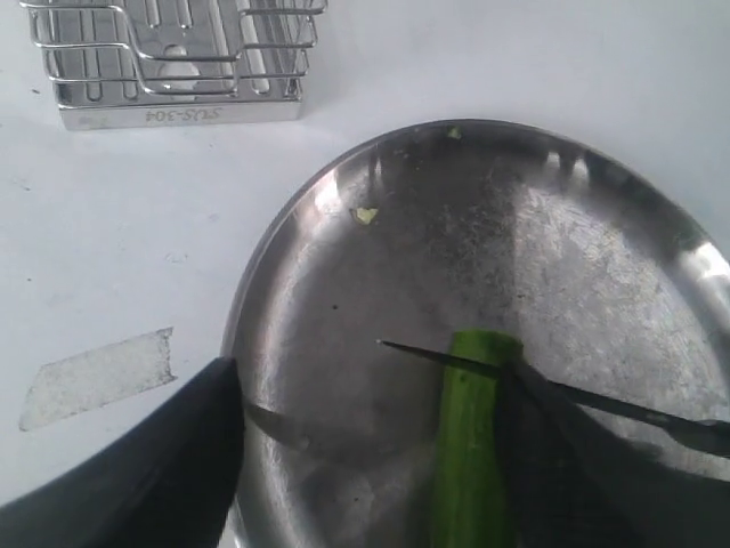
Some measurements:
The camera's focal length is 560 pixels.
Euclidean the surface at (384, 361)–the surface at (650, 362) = 12.9 centimetres.
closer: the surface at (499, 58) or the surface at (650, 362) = The surface at (650, 362).
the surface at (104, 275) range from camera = 21.6 centimetres.
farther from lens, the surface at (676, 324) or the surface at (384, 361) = The surface at (676, 324).
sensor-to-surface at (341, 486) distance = 20.5 centimetres.
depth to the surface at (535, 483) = 9.6 centimetres.
